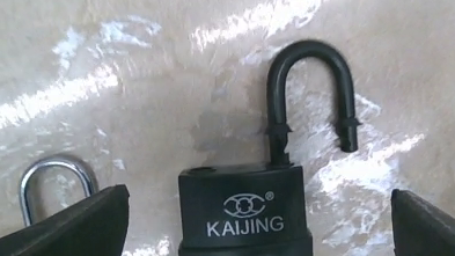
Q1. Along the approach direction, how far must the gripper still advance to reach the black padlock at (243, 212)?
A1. Approx. 1.6 cm.

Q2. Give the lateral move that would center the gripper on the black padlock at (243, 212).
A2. Roughly 0.8 cm to the left.

